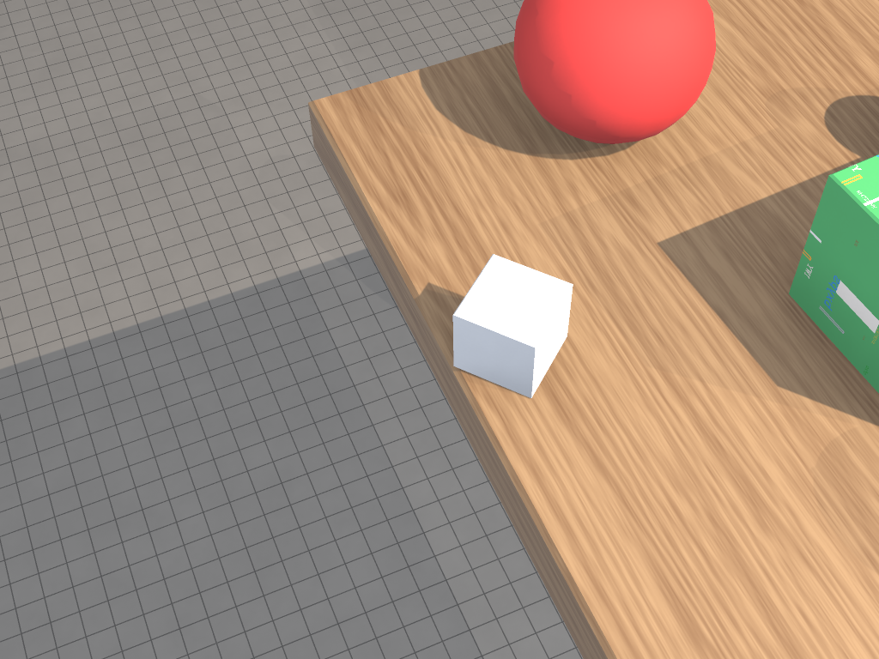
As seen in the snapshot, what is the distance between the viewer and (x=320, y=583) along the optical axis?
1350mm

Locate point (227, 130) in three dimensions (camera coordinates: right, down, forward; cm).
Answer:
(-32.0, -30.1, 180.6)

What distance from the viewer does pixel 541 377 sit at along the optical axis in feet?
1.363

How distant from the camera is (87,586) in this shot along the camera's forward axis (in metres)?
1.353

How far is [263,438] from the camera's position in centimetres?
147.0

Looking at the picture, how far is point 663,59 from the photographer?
1.438 ft

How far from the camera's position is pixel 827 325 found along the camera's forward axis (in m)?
0.425

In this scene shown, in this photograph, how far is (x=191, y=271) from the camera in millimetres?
1637

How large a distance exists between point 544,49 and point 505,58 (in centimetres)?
7.8

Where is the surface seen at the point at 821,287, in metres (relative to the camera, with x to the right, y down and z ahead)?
(0.134, -0.015, 0.419)

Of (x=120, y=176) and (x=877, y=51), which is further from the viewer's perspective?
(x=120, y=176)

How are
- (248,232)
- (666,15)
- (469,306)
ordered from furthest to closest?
(248,232), (666,15), (469,306)

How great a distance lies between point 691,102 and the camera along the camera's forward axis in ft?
1.514

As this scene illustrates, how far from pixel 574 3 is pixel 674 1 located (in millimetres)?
37

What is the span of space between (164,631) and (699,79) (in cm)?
104.6

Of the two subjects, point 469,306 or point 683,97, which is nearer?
point 469,306

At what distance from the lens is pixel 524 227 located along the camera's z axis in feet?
1.519

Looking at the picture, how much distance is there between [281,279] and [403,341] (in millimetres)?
201

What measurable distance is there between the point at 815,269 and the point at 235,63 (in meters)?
1.604

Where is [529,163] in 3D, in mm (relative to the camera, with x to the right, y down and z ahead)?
(36, -67, 484)

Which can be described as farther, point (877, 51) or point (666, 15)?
point (877, 51)

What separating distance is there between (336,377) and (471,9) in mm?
767

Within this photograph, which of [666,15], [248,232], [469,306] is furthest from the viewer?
[248,232]
